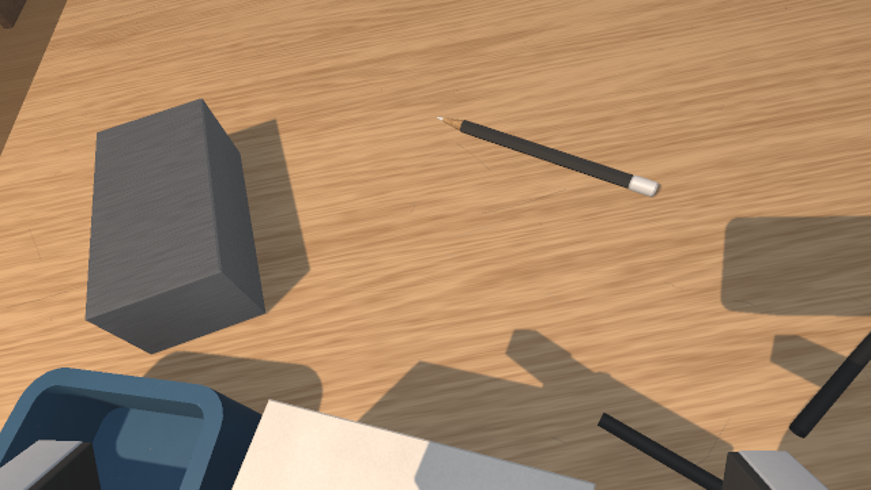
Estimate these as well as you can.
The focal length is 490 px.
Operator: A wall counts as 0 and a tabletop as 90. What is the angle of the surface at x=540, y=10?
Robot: 90°
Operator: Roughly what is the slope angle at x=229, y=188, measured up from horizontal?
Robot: 90°
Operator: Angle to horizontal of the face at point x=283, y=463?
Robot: 0°
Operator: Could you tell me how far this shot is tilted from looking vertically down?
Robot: 32°
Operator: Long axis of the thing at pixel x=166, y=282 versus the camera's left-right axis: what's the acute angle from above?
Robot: 71°
